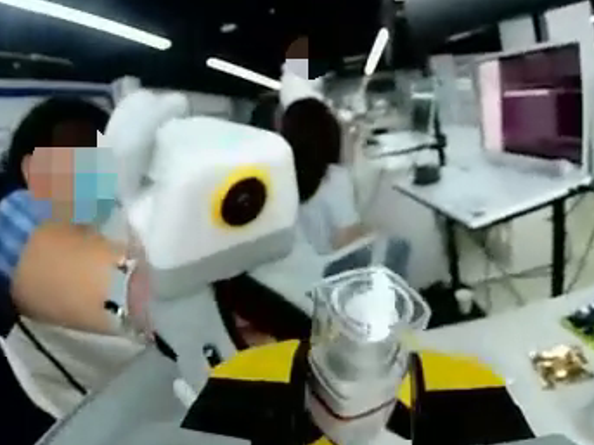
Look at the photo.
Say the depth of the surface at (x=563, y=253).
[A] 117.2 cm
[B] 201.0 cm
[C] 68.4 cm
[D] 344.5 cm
C
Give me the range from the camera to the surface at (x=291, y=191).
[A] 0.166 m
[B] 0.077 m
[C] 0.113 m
A
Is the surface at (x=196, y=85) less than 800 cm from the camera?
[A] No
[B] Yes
B
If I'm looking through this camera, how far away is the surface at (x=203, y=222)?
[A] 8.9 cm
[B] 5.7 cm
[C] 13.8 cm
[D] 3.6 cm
C
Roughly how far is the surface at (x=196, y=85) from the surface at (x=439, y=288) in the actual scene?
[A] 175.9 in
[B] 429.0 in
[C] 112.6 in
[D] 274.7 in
A
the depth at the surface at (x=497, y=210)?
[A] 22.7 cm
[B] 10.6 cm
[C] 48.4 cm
C
